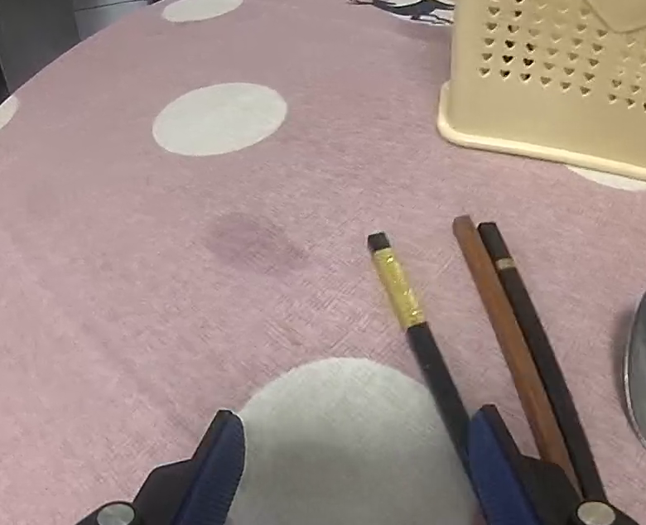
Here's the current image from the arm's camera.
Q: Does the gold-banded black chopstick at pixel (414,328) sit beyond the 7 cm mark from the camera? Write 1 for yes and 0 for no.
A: 1
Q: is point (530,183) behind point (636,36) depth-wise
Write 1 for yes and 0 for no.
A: 1
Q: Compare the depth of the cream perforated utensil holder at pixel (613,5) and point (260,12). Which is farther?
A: point (260,12)
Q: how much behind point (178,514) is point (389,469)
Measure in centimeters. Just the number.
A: 5.1
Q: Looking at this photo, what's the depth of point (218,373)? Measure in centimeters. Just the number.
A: 15.0
